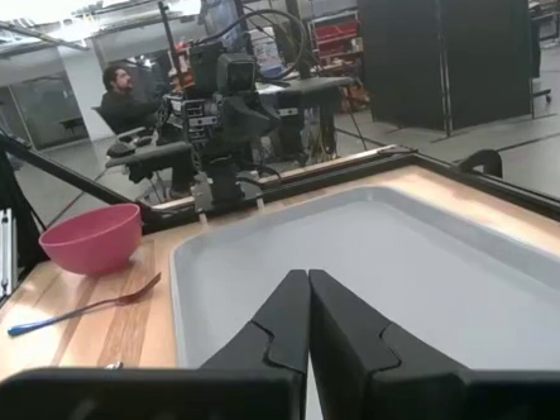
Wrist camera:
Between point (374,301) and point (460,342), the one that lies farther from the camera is point (374,301).
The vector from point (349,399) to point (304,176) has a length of 76.8 cm.
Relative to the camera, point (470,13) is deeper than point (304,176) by 268.3 cm.
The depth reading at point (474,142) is 359.2 cm.
